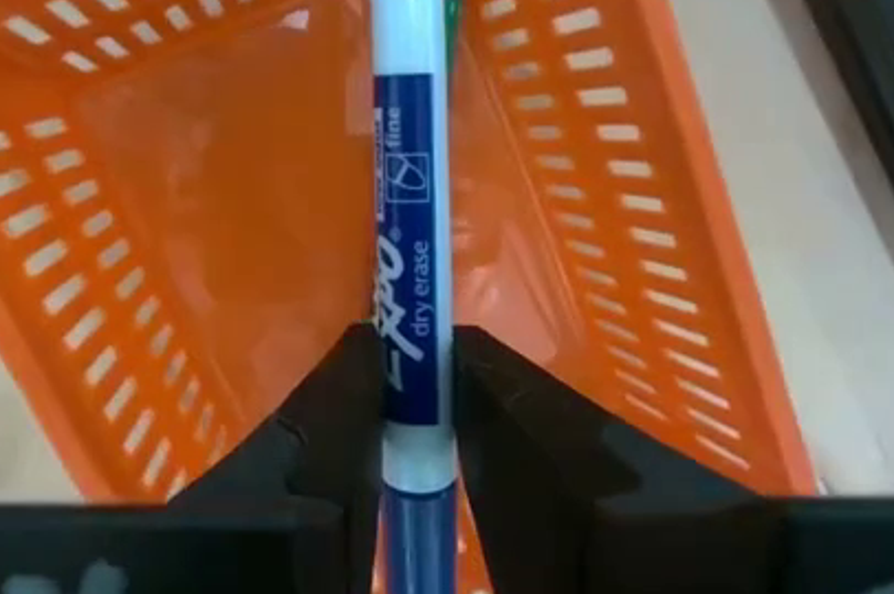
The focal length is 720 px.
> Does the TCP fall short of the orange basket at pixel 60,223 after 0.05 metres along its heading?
no
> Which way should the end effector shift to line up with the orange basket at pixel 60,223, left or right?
left
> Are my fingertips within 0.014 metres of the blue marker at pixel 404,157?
no
